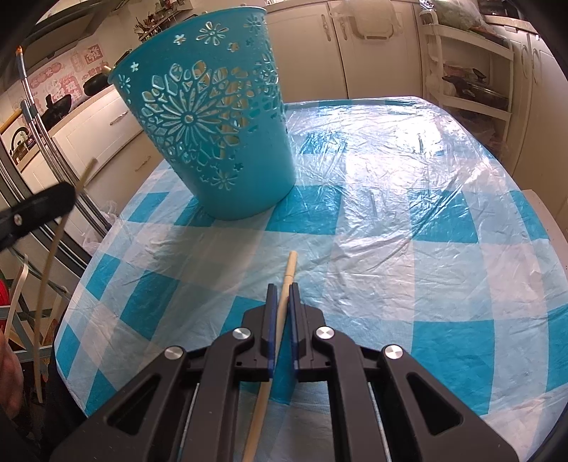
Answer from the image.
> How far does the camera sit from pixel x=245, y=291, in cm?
14.0cm.
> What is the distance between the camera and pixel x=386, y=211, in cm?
15.1cm.
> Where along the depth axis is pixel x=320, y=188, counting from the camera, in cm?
18.7cm.
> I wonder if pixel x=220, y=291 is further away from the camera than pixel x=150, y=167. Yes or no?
No.
